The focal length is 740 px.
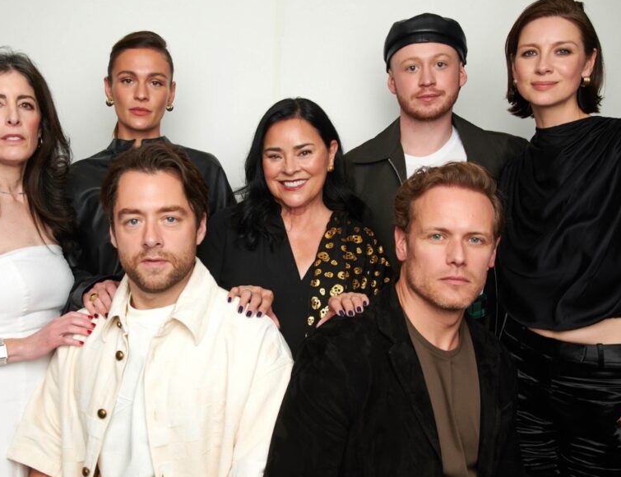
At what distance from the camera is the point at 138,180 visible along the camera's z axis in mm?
2157

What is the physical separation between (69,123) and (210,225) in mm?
1475

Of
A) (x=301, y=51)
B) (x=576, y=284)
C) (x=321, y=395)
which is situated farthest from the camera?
(x=301, y=51)

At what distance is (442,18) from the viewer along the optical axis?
3.06 meters

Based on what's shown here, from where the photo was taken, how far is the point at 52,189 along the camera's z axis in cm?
261

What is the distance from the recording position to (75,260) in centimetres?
268

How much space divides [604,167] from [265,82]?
1.91 metres

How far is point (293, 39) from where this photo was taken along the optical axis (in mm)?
3863

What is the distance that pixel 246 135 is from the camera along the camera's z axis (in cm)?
387

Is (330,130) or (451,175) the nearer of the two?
(451,175)

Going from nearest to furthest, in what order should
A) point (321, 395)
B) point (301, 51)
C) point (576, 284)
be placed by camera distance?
1. point (321, 395)
2. point (576, 284)
3. point (301, 51)

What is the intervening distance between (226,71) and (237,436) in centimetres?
233

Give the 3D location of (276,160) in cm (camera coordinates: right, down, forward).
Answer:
(-12, -28, 270)

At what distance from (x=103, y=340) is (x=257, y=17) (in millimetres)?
2257

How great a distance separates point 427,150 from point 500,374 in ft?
4.19

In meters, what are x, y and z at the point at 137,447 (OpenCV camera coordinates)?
(-0.47, 0.57, 1.99)

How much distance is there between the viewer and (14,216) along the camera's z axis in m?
2.47

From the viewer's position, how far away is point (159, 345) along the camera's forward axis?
2.04 metres

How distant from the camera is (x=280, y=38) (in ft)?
12.7

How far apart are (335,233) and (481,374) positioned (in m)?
0.81

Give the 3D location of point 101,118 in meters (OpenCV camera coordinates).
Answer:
(-1.08, -0.62, 3.83)

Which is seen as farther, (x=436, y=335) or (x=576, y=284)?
(x=576, y=284)

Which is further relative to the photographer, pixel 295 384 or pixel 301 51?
pixel 301 51
